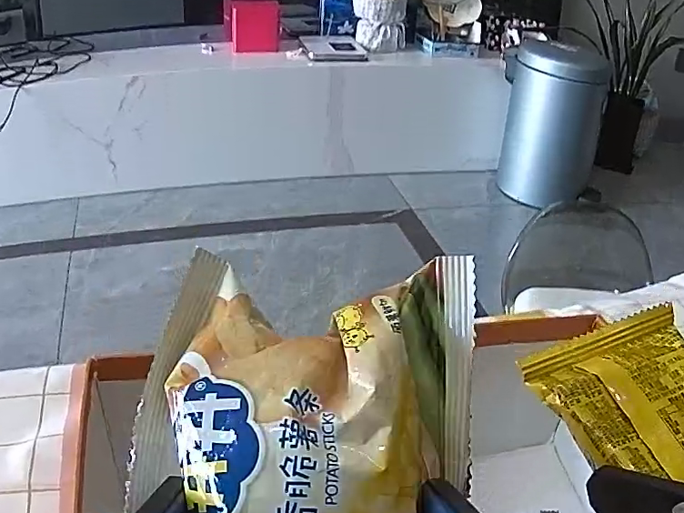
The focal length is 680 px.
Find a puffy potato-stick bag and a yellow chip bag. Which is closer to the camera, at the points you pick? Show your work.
Puffy potato-stick bag: pixel (303, 448), depth ~ 13.1 cm
Yellow chip bag: pixel (637, 399), depth ~ 19.6 cm
Depths: 13.1 < 19.6
Closer to the camera: puffy potato-stick bag
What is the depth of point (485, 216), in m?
1.59
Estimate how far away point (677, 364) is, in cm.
20.3
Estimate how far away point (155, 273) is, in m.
1.35
